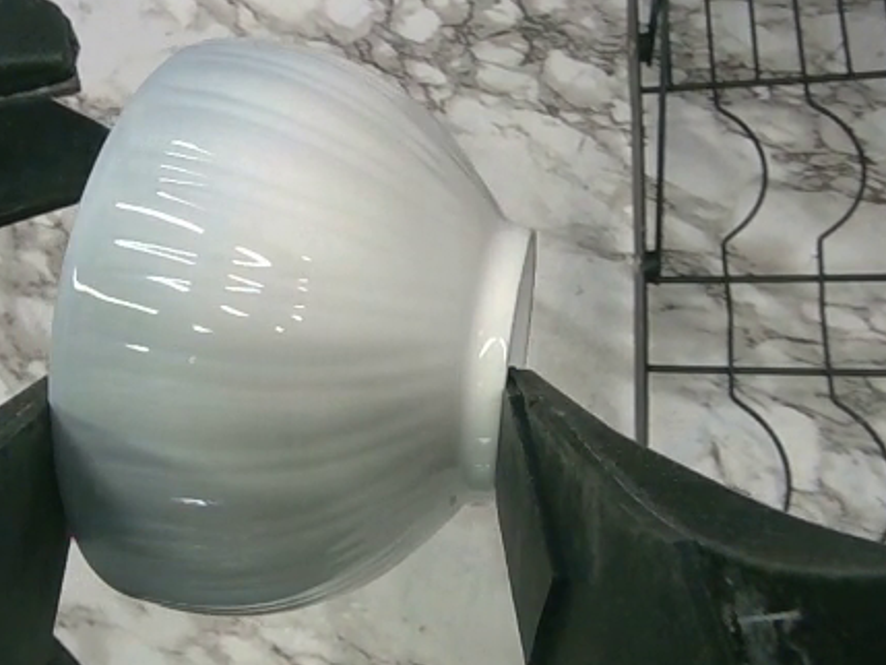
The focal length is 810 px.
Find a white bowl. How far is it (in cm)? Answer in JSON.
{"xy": [296, 281], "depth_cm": 12.0}
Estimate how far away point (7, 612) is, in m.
0.103
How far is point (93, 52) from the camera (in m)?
0.498
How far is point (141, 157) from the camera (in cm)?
12.6
